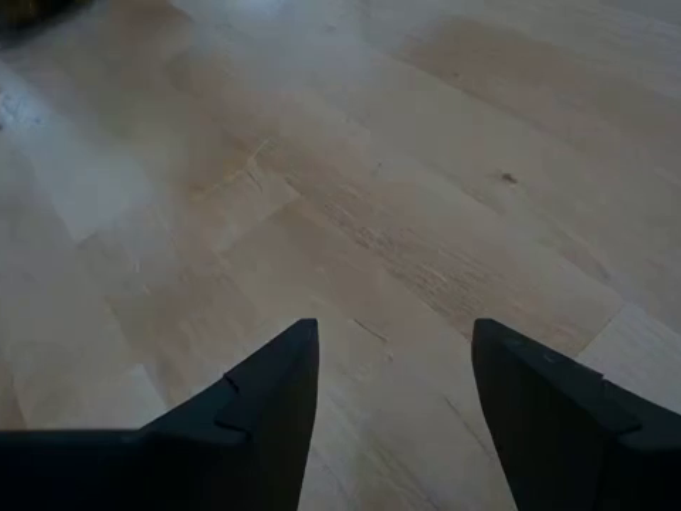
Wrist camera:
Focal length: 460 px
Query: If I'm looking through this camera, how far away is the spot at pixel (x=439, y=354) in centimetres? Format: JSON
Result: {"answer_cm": 14.4}
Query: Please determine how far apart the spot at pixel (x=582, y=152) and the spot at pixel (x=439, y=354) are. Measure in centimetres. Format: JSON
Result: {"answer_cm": 9.9}
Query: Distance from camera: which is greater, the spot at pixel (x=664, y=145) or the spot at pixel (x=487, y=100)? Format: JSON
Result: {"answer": "spot at pixel (x=487, y=100)"}
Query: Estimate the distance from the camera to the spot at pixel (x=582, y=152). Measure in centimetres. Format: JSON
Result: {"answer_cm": 17.4}
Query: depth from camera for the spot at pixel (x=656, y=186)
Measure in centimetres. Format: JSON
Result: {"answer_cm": 15.9}
